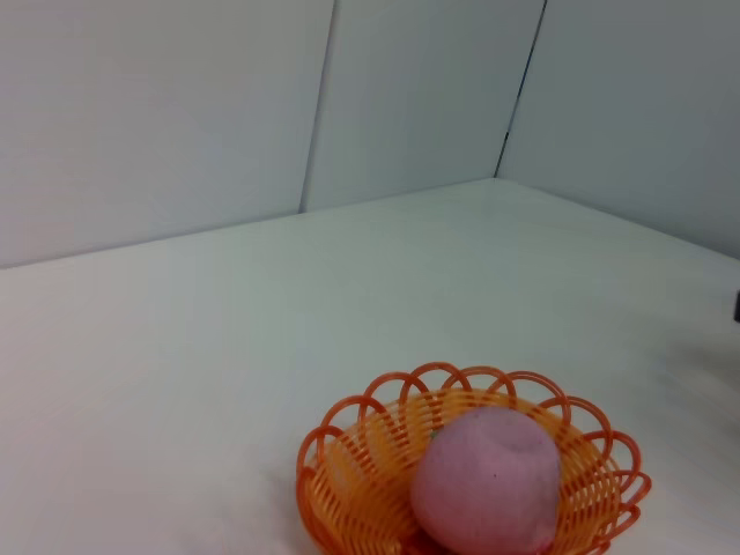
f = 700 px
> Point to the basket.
<348, 487>
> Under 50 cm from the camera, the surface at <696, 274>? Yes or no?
No.
